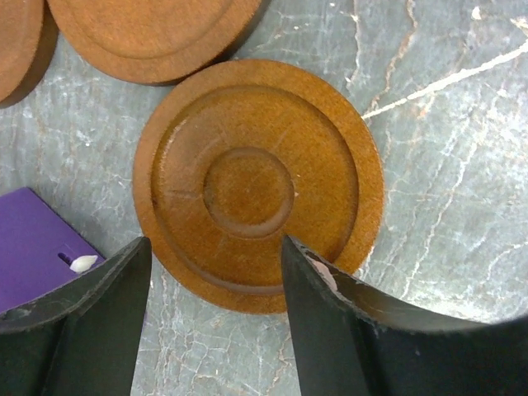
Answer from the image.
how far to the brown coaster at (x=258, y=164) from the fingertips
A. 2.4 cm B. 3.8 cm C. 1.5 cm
B
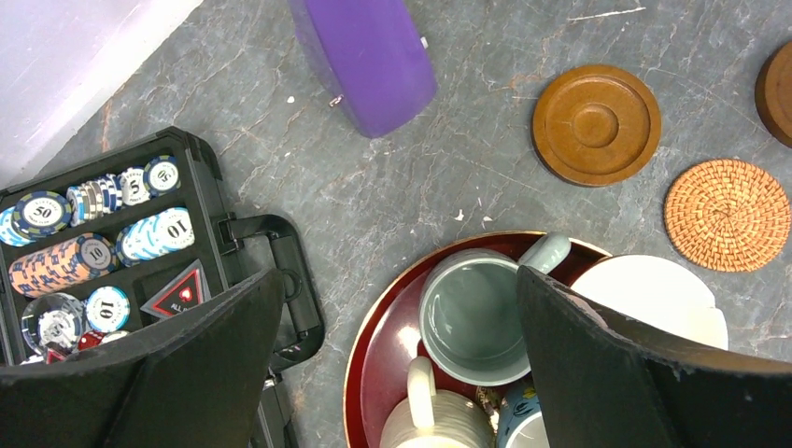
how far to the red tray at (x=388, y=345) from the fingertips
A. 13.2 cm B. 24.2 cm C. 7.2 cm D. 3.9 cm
B
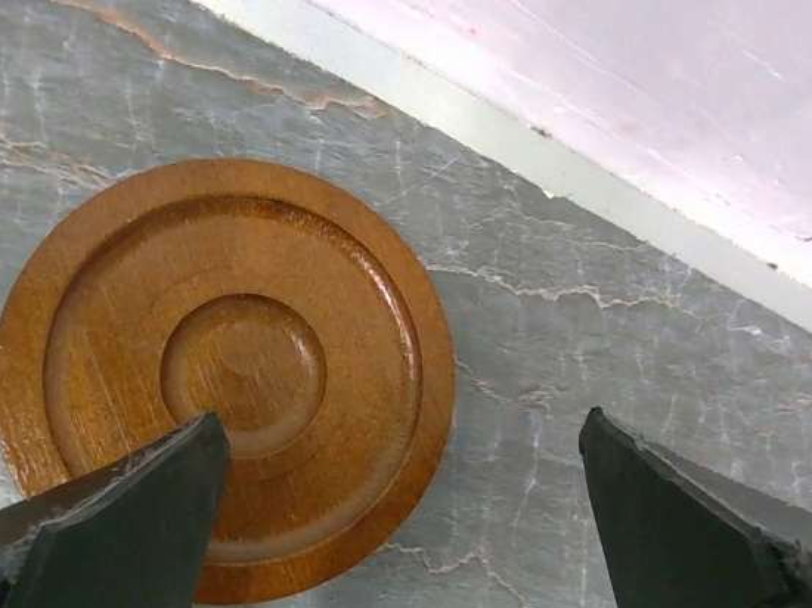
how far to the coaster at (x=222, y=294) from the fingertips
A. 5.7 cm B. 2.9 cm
A
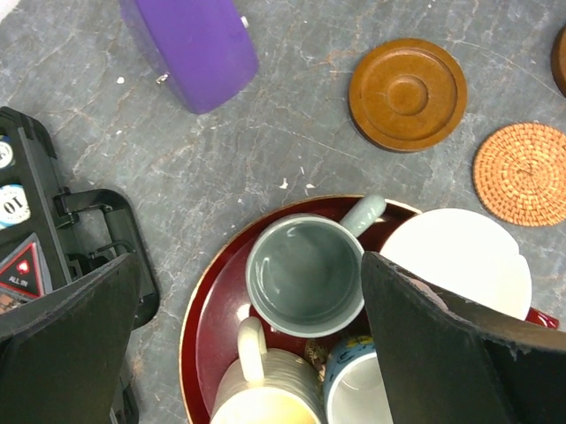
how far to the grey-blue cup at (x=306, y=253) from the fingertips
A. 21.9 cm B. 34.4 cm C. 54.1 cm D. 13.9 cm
A
